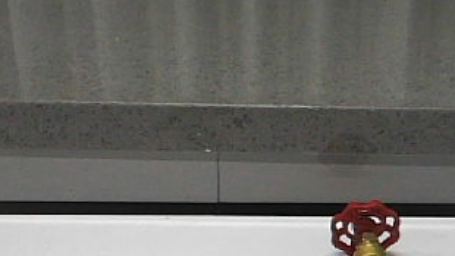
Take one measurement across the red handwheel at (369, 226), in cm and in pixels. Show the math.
Real span ~ 4.8 cm
Edges: (332, 230), (398, 224)
Apparent span = sqrt((398 - 332)**2 + (230 - 224)**2) = 66 px
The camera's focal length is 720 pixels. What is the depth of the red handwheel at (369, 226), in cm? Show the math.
Depth = focal length * real span / apparent span = 720 * 4.8 / 66 = 52.4 cm
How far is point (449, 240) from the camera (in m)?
0.564
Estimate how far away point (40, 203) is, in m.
0.597
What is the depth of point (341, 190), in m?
0.601
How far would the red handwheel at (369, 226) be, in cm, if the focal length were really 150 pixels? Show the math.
Depth = focal length * real span / apparent span = 150 * 4.8 / 66 = 10.9 cm
